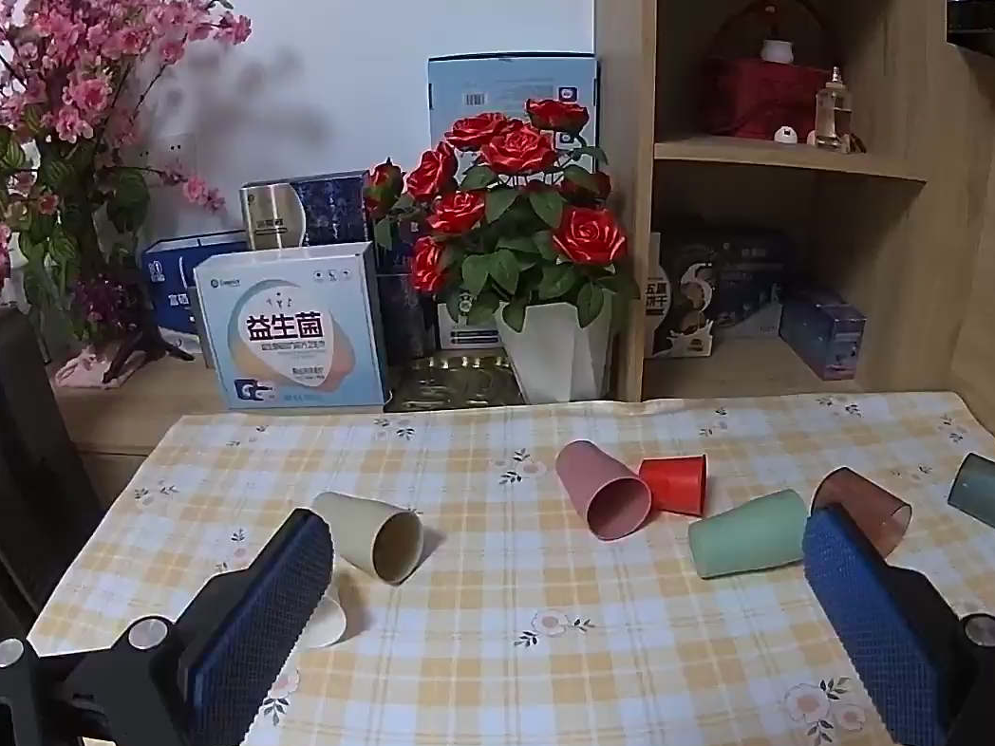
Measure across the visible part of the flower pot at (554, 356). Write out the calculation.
True span ≈ 12.9 cm
Edges: (509, 356), (607, 348)
Span in pixels = sqrt((607 - 509)^2 + (356 - 348)^2) = 98 px
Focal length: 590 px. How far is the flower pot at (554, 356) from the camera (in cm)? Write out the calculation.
Distance from the camera = focal length * true span / span in pixels = 590 * 12.9 / 98 = 77.7 cm
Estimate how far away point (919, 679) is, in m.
0.064
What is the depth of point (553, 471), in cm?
66.6
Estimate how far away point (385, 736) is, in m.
0.346
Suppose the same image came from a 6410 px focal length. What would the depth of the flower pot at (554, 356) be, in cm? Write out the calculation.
Distance from the camera = focal length * true span / span in pixels = 6410 * 12.9 / 98 = 843.8 cm
